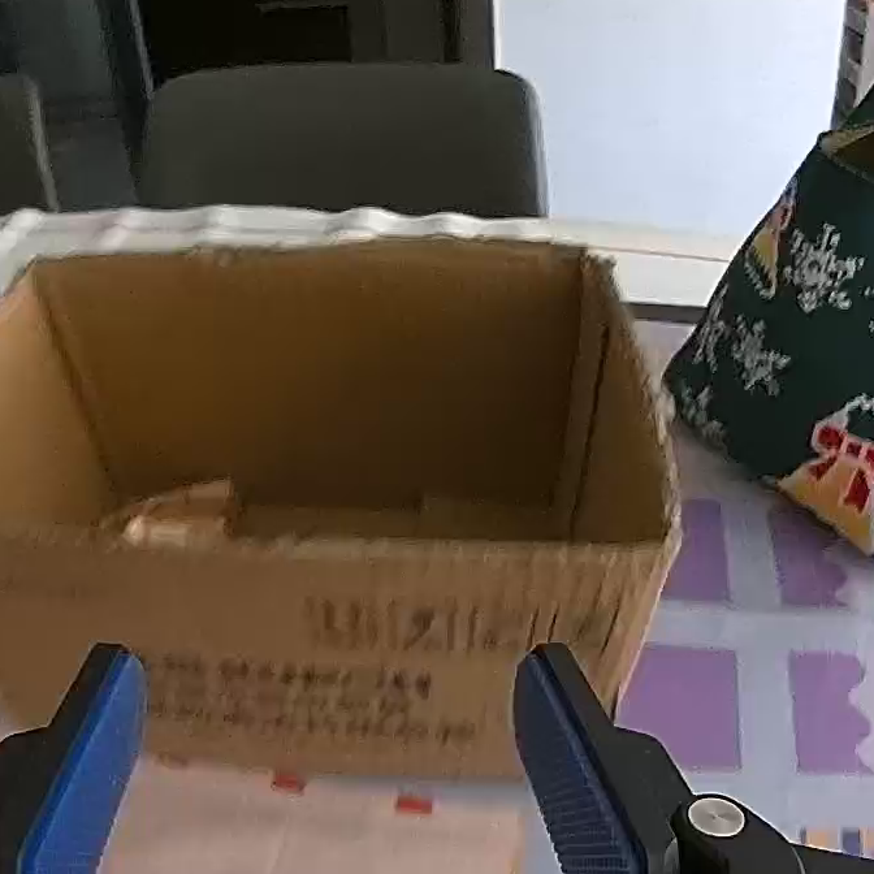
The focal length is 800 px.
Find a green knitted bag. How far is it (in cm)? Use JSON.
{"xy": [840, 366], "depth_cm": 29.5}
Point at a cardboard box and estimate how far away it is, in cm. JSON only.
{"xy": [328, 483], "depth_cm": 37.9}
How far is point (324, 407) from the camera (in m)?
0.347
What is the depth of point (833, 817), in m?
0.246
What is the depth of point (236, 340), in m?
0.327
